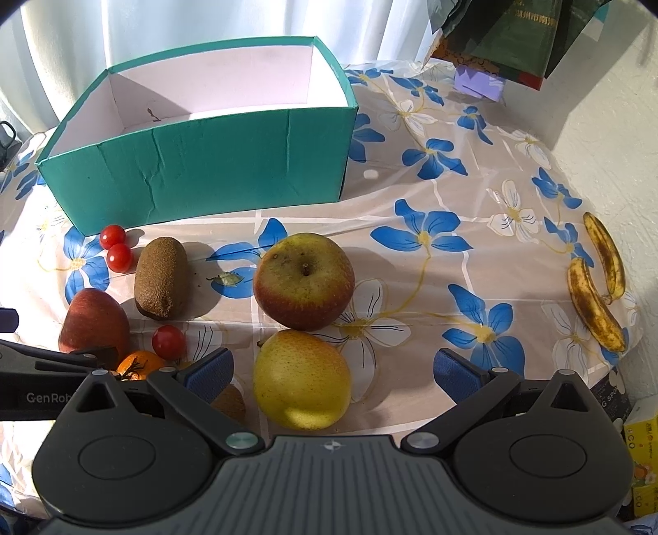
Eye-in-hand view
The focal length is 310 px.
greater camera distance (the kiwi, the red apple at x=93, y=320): the kiwi
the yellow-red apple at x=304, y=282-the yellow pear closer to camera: the yellow pear
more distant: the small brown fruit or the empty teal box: the empty teal box
